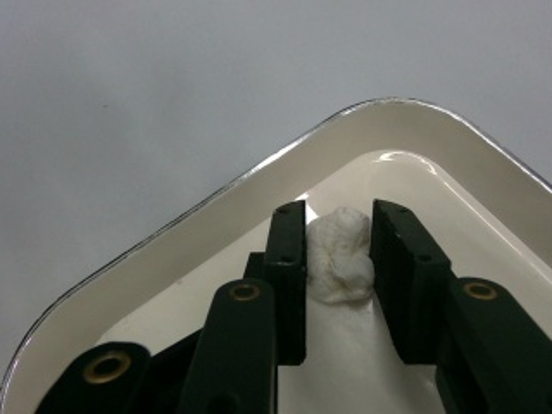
Looking at this photo, what's the depth of the surface at (4, 266)? 13.9 cm
Depth to the surface at (118, 125), please. 16.0 cm
how far away is the surface at (104, 168) from the camera in this shot 15.1 cm
Find the depth of the surface at (92, 116). 16.6 cm
Of the surface at (539, 194) and the surface at (33, 163), which one is farther from the camera? the surface at (33, 163)
Along the viewing direction, how far away is the surface at (21, 106)? 17.7 cm
Compute the norm of the vector from the surface at (539, 194) to the surface at (21, 106). 20.6 cm
